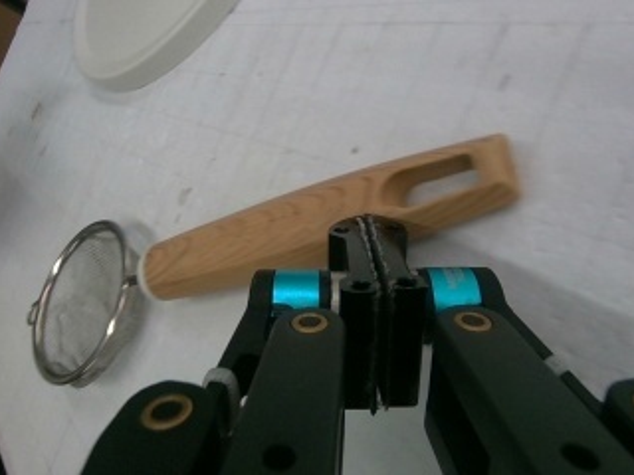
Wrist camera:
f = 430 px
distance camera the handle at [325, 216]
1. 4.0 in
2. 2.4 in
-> 1
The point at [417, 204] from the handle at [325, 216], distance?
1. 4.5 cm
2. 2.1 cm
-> 2
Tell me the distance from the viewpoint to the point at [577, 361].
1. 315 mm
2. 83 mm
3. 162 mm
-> 2
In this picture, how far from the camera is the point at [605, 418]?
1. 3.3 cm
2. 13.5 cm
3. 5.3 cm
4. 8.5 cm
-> 3
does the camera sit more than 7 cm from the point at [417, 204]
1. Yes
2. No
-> 1
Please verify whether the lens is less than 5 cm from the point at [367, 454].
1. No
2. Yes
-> 1
